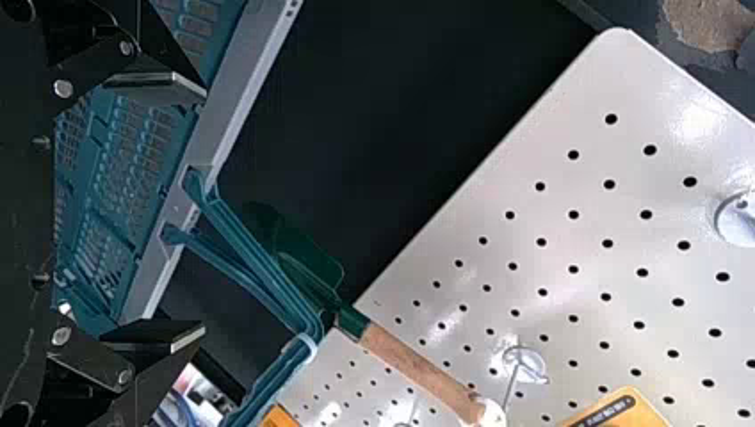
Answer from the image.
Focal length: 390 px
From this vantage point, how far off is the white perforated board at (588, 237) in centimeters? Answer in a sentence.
Judging by eye, the white perforated board at (588, 237) is 26.0 centimetres from the camera.
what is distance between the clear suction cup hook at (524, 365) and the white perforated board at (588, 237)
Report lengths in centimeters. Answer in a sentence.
The straight-line distance between the clear suction cup hook at (524, 365) and the white perforated board at (588, 237) is 12.1 centimetres.
